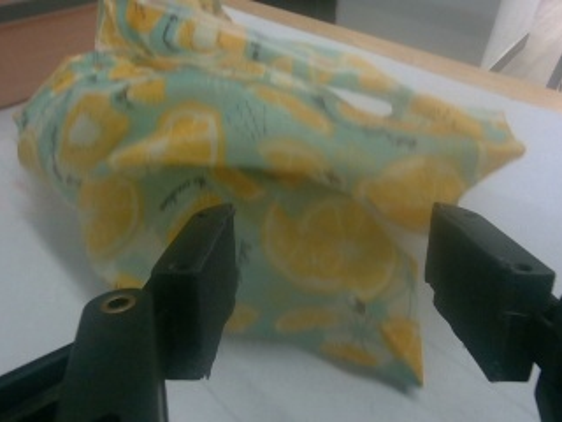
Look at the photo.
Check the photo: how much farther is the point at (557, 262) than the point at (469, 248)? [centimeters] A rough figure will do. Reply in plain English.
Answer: Looks like 15cm.
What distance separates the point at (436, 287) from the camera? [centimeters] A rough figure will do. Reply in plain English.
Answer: It's about 9cm away.
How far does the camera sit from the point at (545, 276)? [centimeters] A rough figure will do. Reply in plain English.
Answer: 7cm.
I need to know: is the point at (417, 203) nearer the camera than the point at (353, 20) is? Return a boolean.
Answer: true
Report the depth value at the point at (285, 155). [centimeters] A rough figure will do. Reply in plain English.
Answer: Roughly 15cm.
